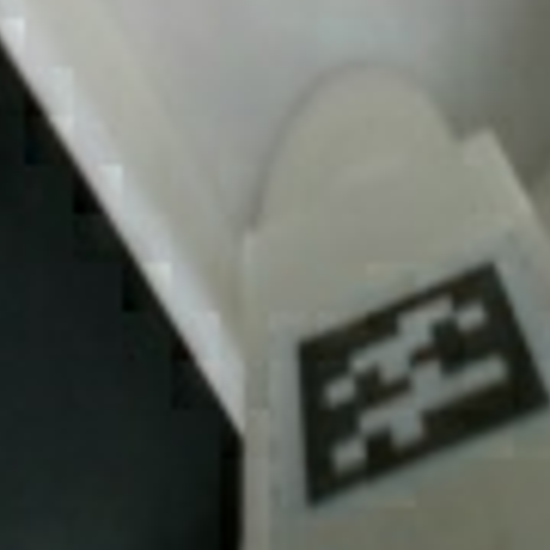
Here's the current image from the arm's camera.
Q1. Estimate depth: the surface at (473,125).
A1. about 5.6 in

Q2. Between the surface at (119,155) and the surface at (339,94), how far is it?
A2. about 1.5 in

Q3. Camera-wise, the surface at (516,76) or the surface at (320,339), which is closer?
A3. the surface at (320,339)

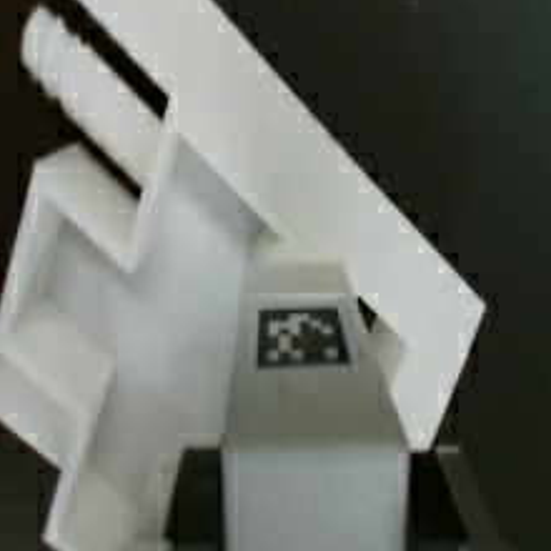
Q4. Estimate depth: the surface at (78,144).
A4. about 5.9 in

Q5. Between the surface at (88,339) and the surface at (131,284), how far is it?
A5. about 0.8 in

